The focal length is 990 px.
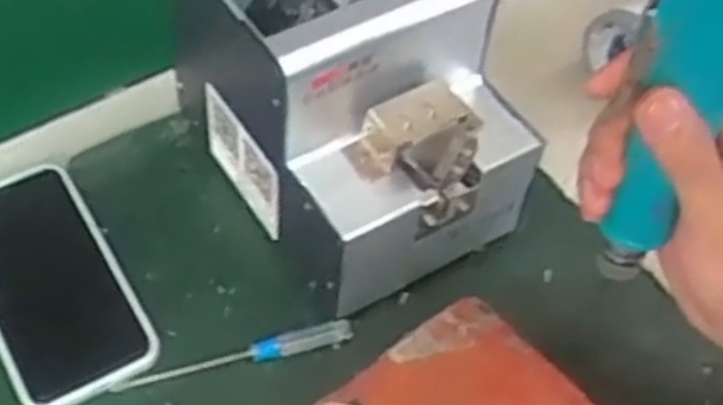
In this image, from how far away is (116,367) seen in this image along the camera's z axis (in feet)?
1.66

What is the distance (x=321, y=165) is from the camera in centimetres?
49.4

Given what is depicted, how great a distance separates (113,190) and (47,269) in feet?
0.21

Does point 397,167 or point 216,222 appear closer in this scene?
point 397,167

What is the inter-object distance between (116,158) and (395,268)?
184 mm

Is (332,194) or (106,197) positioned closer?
(332,194)

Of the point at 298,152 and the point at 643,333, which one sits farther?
the point at 643,333

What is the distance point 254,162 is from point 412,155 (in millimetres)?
96

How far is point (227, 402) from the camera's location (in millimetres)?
506

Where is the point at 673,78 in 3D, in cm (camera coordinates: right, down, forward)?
(12.3, -5.0, 40.6)

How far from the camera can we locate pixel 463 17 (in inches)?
19.68

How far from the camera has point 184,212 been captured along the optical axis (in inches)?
22.61

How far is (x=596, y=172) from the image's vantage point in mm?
453

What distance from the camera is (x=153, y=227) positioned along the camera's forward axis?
0.56 meters

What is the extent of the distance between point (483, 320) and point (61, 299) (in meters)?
0.22

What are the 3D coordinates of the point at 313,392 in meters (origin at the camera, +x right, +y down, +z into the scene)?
(-0.025, 0.099, 0.519)

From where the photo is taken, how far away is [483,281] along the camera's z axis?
0.56 m

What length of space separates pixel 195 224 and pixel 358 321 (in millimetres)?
111

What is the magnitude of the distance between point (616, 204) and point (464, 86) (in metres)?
0.12

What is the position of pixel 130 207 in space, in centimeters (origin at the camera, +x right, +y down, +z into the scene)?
(-13.4, 0.3, 56.5)

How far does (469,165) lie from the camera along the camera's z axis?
1.662 feet
